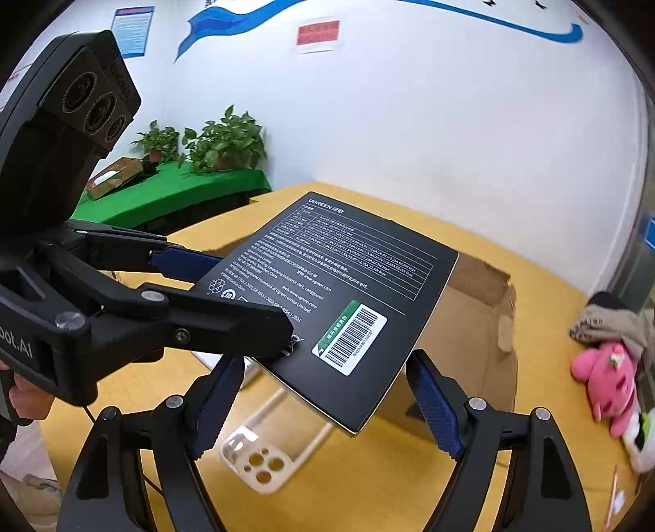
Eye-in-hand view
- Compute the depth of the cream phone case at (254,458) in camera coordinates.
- 0.198 m
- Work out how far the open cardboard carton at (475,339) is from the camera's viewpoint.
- 0.363 m
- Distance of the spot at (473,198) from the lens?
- 0.751 m
